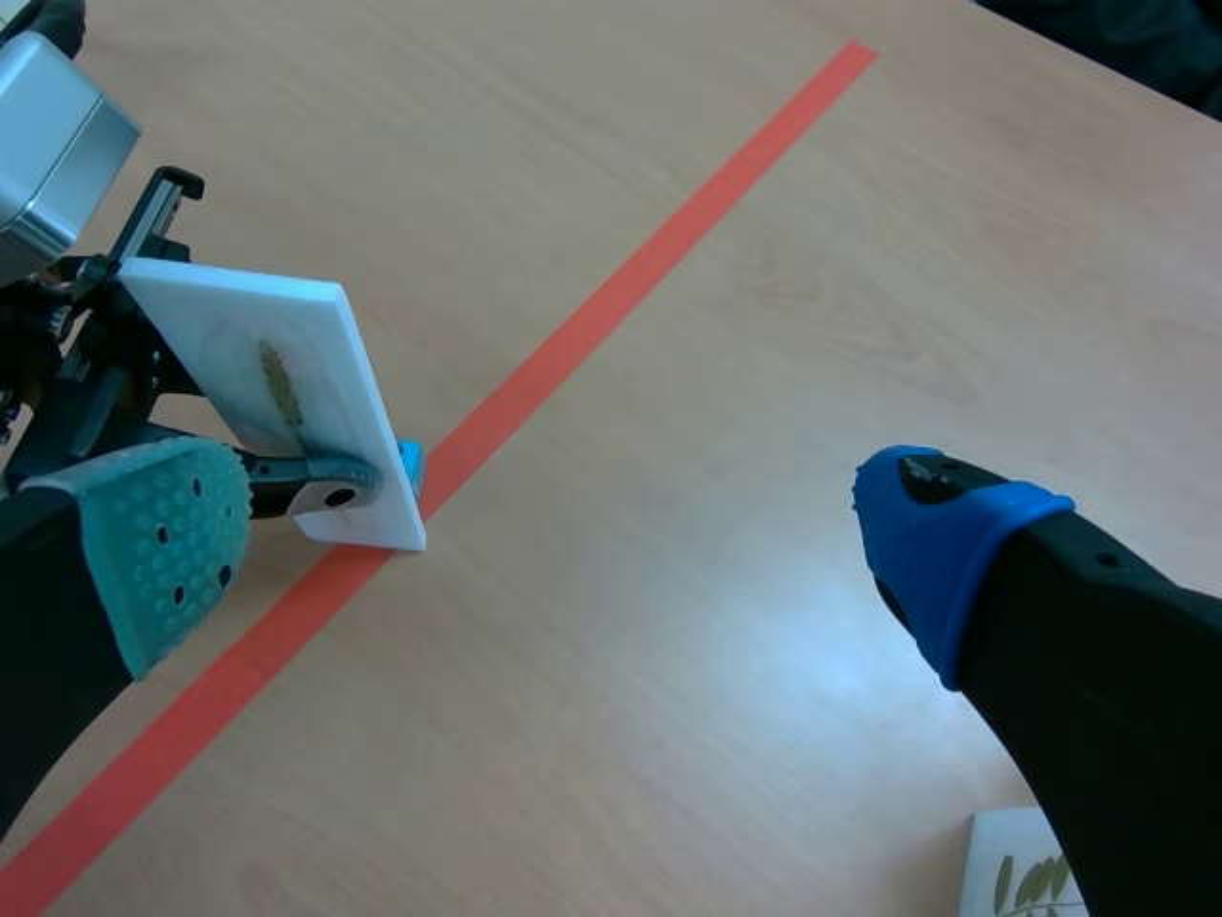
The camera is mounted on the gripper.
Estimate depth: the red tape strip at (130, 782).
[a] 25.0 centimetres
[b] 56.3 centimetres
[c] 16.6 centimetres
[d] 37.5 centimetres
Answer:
a
